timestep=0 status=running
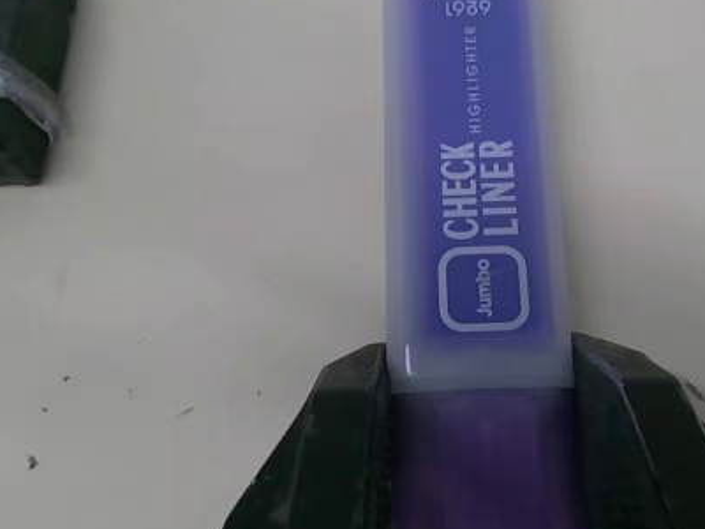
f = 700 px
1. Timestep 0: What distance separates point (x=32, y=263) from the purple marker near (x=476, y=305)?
Around 7.5 cm
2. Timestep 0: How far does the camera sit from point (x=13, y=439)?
Around 11.0 cm
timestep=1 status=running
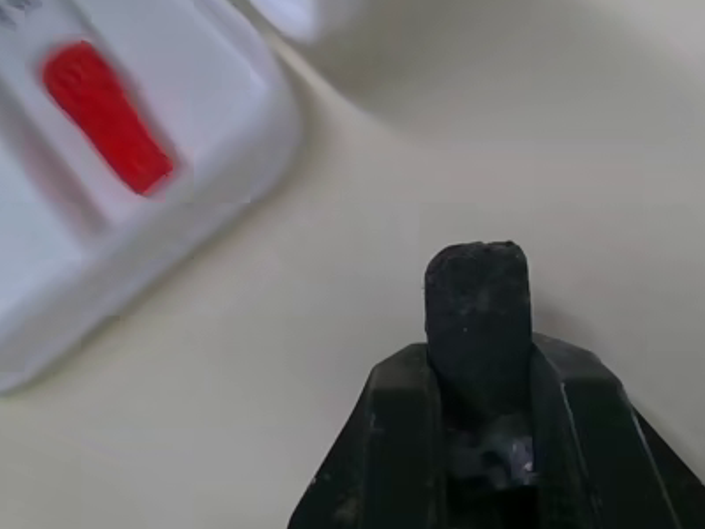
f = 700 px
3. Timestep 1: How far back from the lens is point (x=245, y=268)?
Around 13.3 cm
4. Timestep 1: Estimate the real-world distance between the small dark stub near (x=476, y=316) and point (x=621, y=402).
Around 2.2 cm
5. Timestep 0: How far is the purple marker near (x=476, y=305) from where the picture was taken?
Around 8.8 cm
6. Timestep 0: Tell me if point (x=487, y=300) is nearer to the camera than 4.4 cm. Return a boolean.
False
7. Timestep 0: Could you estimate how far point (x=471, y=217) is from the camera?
Around 9.1 cm
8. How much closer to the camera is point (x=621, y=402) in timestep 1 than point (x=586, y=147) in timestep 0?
4.0 cm
